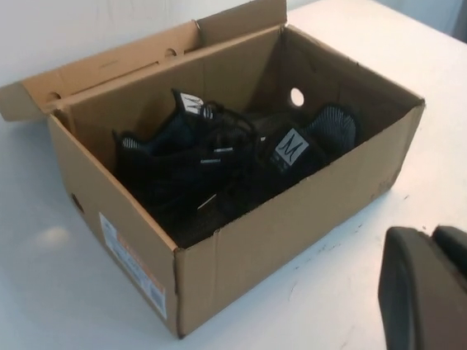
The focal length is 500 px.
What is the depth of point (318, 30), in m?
0.905
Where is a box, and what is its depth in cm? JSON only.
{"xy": [287, 225], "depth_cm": 45.8}
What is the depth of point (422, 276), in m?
0.086
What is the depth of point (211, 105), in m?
0.540
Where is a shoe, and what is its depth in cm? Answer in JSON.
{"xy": [304, 139], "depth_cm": 47.6}
